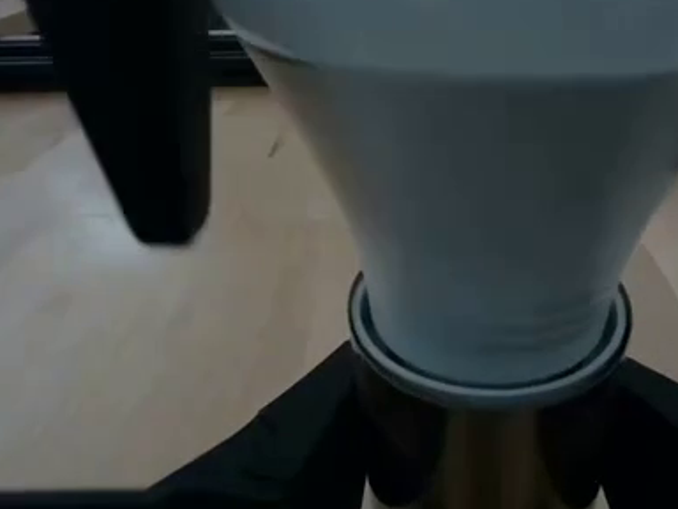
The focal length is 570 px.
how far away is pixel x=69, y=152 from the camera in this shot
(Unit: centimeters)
Close to 31.7 cm.
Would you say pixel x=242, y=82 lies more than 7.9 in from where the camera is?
Yes.
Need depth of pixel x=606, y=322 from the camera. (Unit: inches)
The camera is 2.7 in from pixel x=606, y=322.
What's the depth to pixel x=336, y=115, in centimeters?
Its depth is about 5.0 cm.
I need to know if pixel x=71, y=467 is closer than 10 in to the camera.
Yes.
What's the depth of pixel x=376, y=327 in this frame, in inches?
Roughly 3.0 in.
